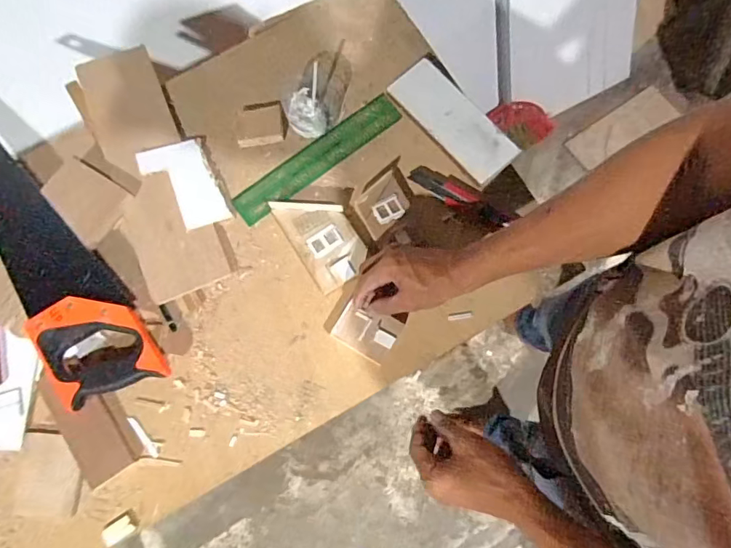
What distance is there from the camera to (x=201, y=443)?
565mm

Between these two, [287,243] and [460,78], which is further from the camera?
[460,78]

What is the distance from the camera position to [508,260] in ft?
1.52

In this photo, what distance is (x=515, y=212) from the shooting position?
0.62 metres

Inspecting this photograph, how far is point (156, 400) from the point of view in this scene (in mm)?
580

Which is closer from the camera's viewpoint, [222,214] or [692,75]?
[222,214]

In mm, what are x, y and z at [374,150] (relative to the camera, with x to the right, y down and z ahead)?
(12, -170, 658)

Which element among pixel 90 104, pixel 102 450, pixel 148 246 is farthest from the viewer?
pixel 90 104

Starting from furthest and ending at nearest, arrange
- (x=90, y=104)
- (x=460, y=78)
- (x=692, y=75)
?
(x=692, y=75) → (x=460, y=78) → (x=90, y=104)

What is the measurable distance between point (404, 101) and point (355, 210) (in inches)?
6.75

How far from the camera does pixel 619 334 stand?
345mm

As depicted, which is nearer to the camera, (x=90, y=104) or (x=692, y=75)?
(x=90, y=104)

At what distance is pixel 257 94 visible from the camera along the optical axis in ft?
2.27

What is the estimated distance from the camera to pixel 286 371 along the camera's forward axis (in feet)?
1.93

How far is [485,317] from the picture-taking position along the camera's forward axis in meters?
0.60

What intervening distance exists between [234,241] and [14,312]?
0.27 metres

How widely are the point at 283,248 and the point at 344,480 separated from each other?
90.2 cm

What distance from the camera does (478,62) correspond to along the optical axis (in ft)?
4.61

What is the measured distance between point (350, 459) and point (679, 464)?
114.3 cm

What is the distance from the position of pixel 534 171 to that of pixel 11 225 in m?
1.37

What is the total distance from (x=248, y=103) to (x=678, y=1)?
1740mm

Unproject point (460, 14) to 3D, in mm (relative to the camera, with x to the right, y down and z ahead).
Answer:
(256, -702, 1292)

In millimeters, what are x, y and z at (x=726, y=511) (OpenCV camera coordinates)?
(171, 112, 226)
